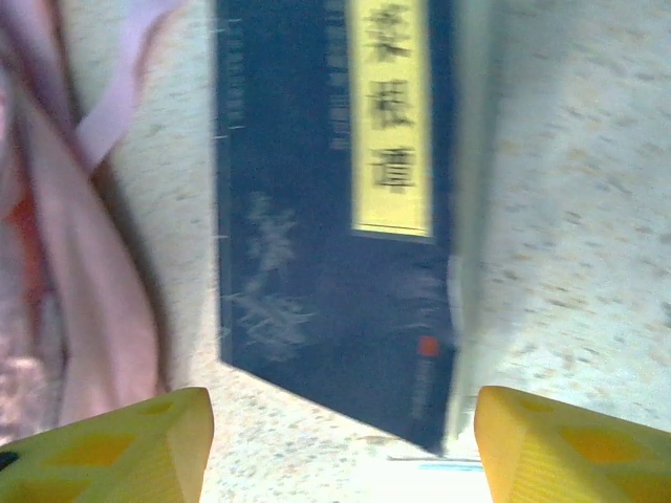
Input: Along the viewing direction, how far away is point (204, 39), in millimetres? No need to be exact.
Output: Approx. 208 mm.
Input: depth of point (255, 106)
Give it in millimetres. No need to be exact.
Output: Approx. 185 mm.
Input: Can you tell how far the bag at pixel (94, 262) is from the camera, in millimetres? No need to be exact.
Output: Approx. 228 mm.
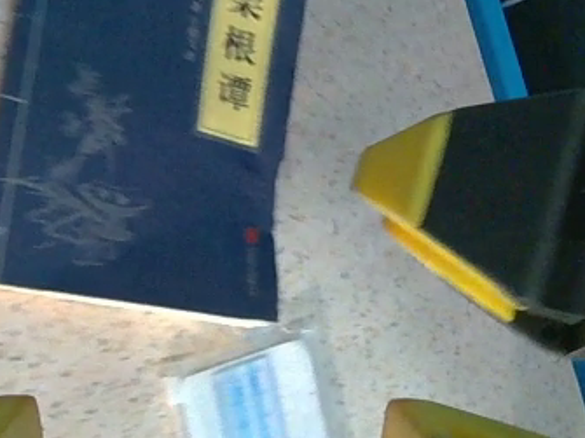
Input: Along the viewing direction, how far away is point (192, 231), in millimetres? No need to be exact.
Output: Approx. 281 mm.
Input: depth of point (388, 321)
Give it in millimetres. No need to be exact.
Output: Approx. 382 mm.
Input: Can you tell how far point (280, 124) is from the camera, in millimetres? No need to be exact.
Output: Approx. 318 mm.
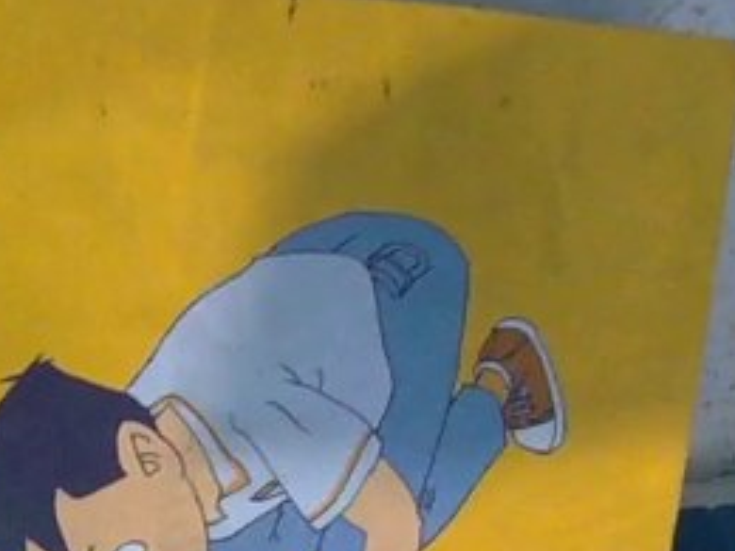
Input: Along the viewing direction, how far away is point (156, 221), in millimetres? No need to be exact.
Output: Approx. 129 mm.
Input: depth of the yellow book at pixel (131, 213)
Give it in millimetres. No need to be exact.
Output: Approx. 127 mm.
Input: Can you tell how far point (400, 317) is from the camera, in millimetres? No need to be exact.
Output: Approx. 151 mm.
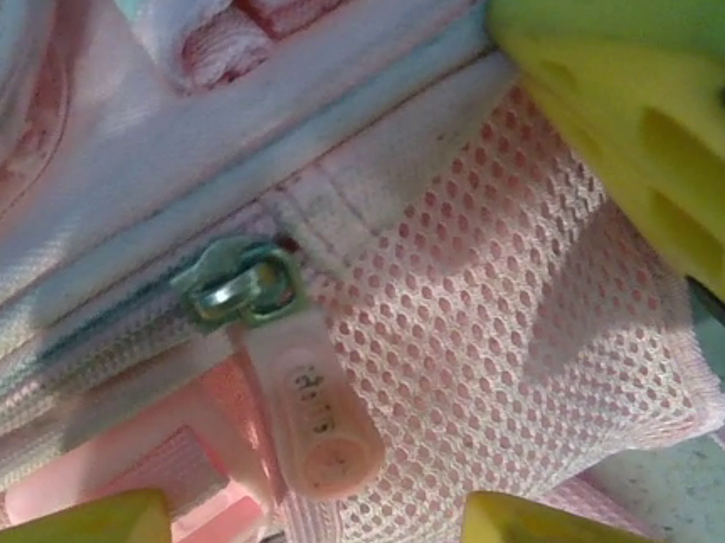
Input: Along the viewing direction, how far away is point (164, 226), in millimetres? No need to be exact.
Output: Approx. 84 mm.
Input: depth of point (256, 352)
Give it in millimetres. No need to be exact.
Output: Approx. 86 mm.
Input: Can you tell how far the metal slider at pixel (239, 284) is from the camera, in millimetres? No need to be exact.
Output: Approx. 83 mm.
